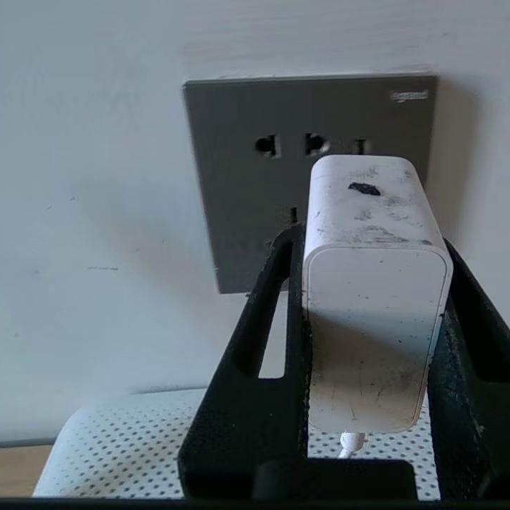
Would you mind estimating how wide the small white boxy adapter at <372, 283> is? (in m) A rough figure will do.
Approx. 0.03 m.

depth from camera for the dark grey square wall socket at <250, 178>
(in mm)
Approx. 189 mm.

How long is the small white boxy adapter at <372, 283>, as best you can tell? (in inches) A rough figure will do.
Approx. 3 in.

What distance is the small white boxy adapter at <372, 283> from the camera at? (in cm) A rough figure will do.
Approx. 10 cm.

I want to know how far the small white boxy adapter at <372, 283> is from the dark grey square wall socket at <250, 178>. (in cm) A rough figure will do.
Approx. 11 cm.

